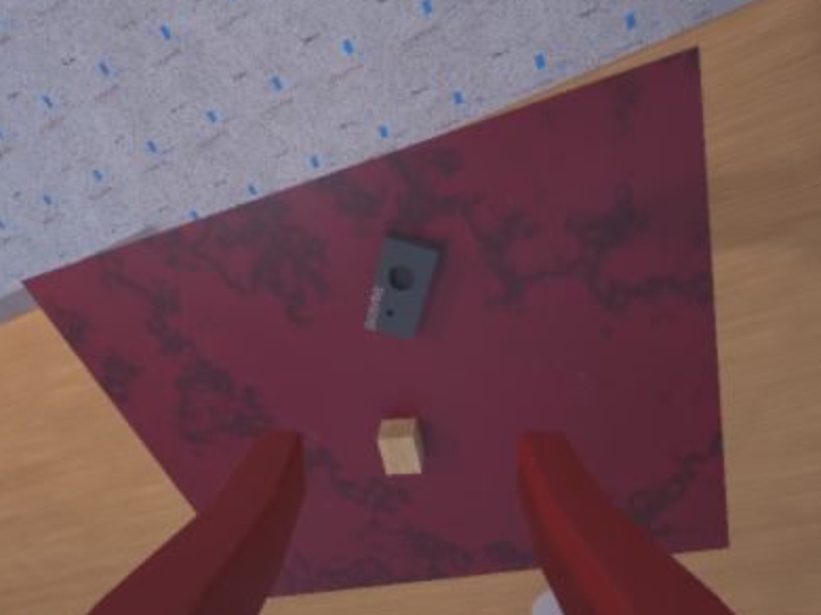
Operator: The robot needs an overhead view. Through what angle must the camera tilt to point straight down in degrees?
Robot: About 27 deg.
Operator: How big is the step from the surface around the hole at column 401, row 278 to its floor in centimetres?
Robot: About 0.8cm.
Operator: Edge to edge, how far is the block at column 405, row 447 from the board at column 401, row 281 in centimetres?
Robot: About 7.4cm.
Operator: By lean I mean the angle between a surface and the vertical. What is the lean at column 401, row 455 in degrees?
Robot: About 90 deg.
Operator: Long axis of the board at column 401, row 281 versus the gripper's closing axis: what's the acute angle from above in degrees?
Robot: About 76 deg.
